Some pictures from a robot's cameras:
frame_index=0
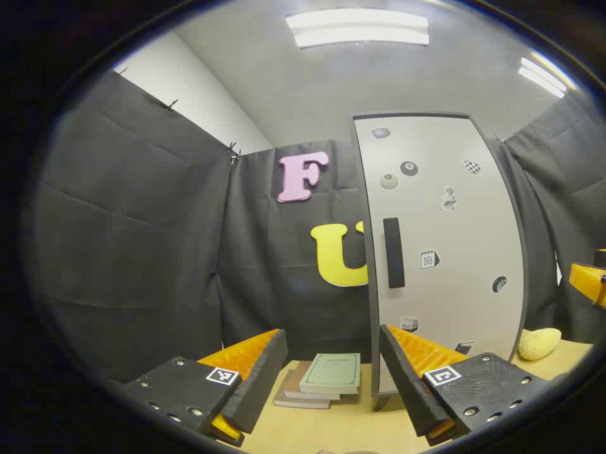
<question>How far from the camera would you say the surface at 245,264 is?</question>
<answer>About 63.0 centimetres</answer>
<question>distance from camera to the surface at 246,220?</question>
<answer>About 65.0 centimetres</answer>
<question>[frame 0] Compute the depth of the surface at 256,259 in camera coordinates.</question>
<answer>About 62.8 centimetres</answer>
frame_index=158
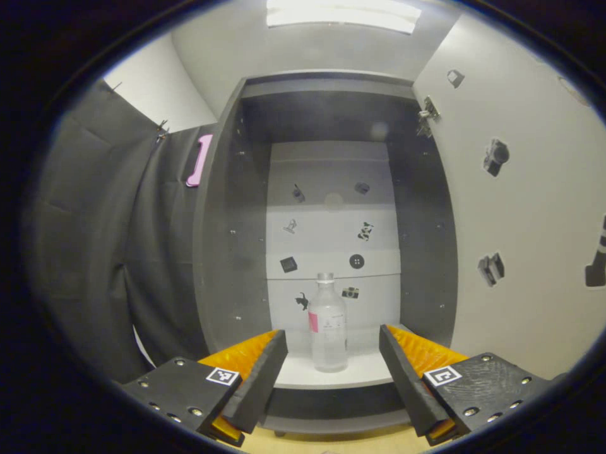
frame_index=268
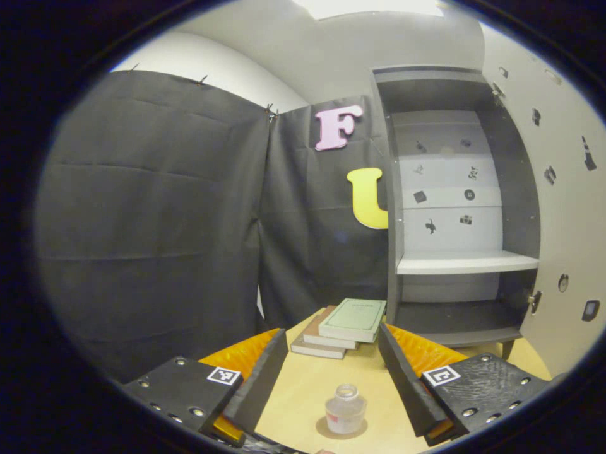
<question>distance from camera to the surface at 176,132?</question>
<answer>About 77.5 centimetres</answer>
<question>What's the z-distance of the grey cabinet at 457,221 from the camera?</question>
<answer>About 53.9 centimetres</answer>
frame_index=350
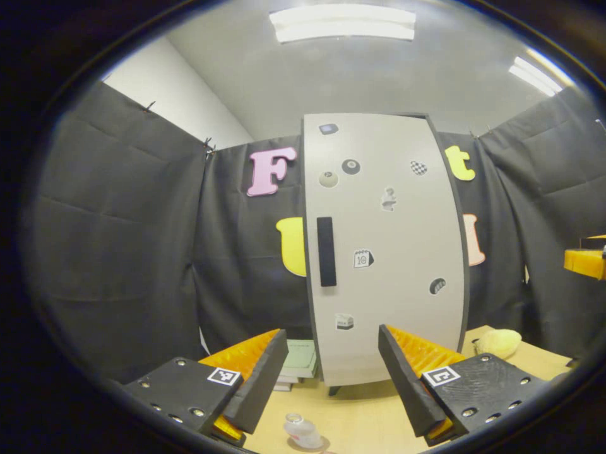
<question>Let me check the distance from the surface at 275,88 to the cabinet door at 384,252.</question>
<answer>About 284.6 centimetres</answer>
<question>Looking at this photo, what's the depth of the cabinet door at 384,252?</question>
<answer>About 43.4 centimetres</answer>
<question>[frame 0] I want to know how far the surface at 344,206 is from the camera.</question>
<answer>About 55.8 centimetres</answer>
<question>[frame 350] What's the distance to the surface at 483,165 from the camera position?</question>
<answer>About 88.8 centimetres</answer>
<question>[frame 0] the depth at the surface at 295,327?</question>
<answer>About 54.4 centimetres</answer>
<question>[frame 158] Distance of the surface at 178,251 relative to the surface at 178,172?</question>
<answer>About 11.5 centimetres</answer>
